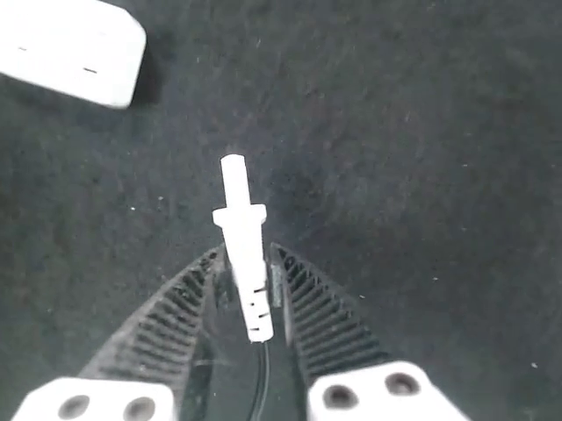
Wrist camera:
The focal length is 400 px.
(1) Which has more distance from the camera: the point at (362,180) or the slim white two-prong plug at (241,220)?
Solution: the point at (362,180)
(2) Could you estimate how far the white outlet socket at (69,52) is from the camera? (in millimetres)
Solution: about 124 millimetres
(3) Compute the depth of the point at (332,297) in camera coordinates. (in millimetres)
Solution: about 102 millimetres
(4) How far away does the point at (262,154) sit from the point where this was shot? (in millimetres)
Solution: about 151 millimetres
(5) Which is nearer in depth, the point at (25,97) or the point at (246,229)?
Solution: the point at (246,229)
(6) How far off is the point at (185,18) from whoever took this picture? (in millimetres)
Solution: about 145 millimetres
(7) What distance separates the white outlet socket at (69,52) from the slim white two-prong plug at (241,220)? (in millimetres)
Solution: about 76 millimetres
